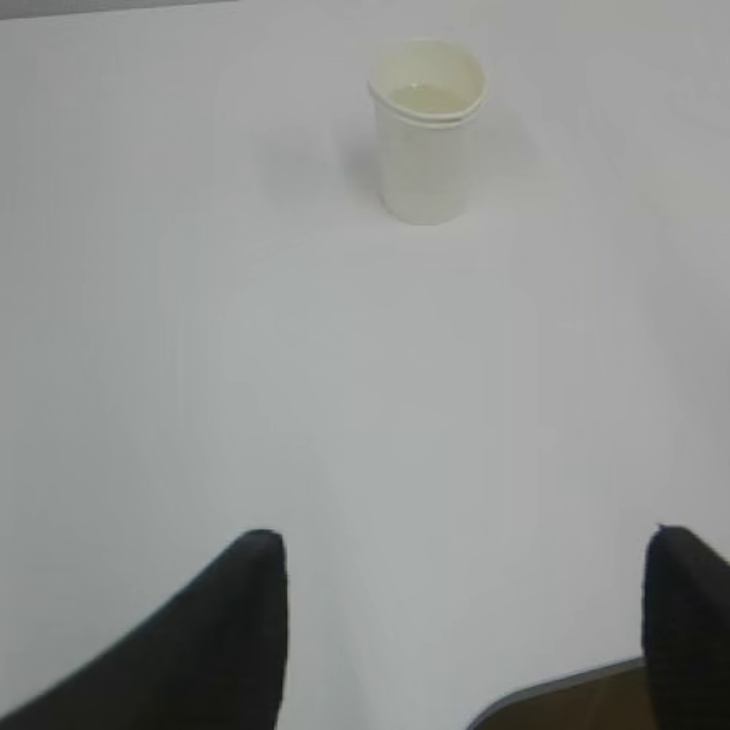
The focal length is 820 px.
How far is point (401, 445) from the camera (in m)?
0.407
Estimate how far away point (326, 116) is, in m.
0.567
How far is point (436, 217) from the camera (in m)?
0.506
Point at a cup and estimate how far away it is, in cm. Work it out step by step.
Location: (426, 84)
Endpoints: (427, 40), (427, 223)
Size in pixels = 223 - 40 = 183 px
Actual size ~ 10.3 cm
Depth = focal length * actual size / size in pixels = 820 * 10.3 / 183 = 46.2 cm
